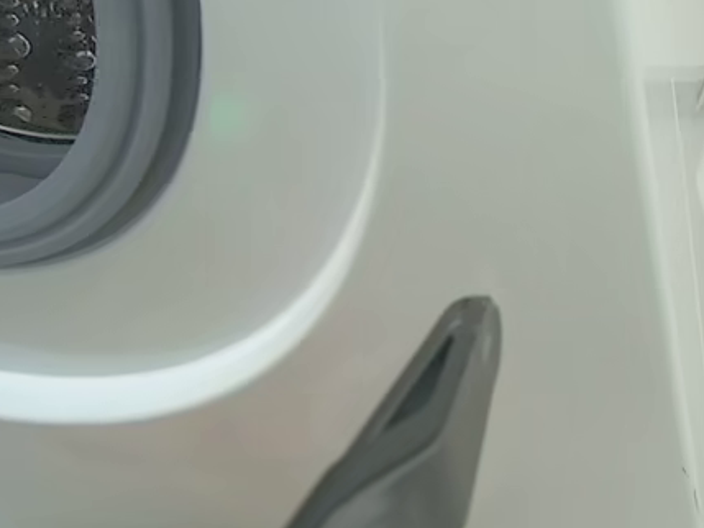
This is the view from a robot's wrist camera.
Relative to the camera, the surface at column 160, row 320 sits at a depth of 37.5 cm.
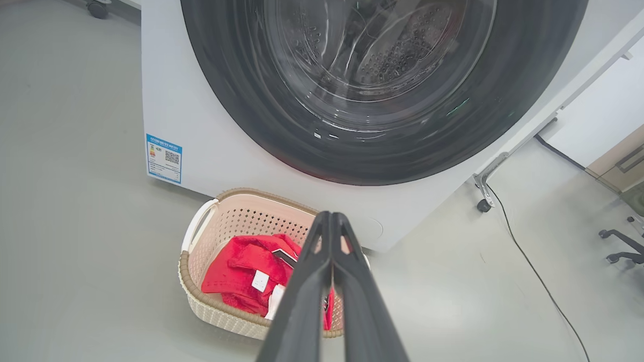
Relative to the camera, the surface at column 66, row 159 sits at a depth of 51.7 cm.
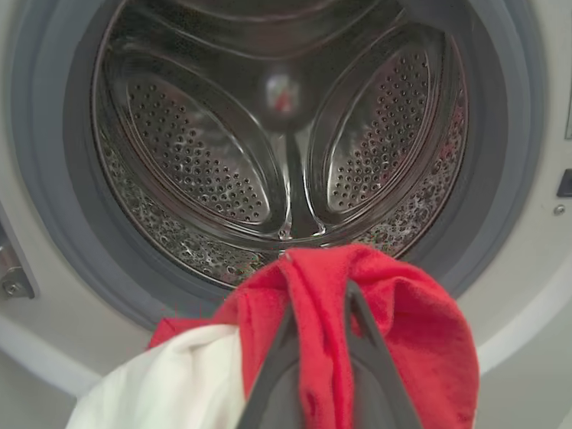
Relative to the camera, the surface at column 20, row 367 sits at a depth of 28.8 cm.
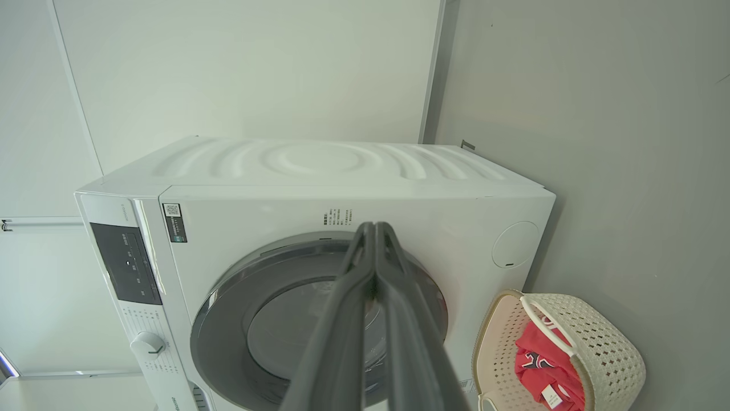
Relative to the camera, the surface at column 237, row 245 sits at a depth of 32.9 cm.
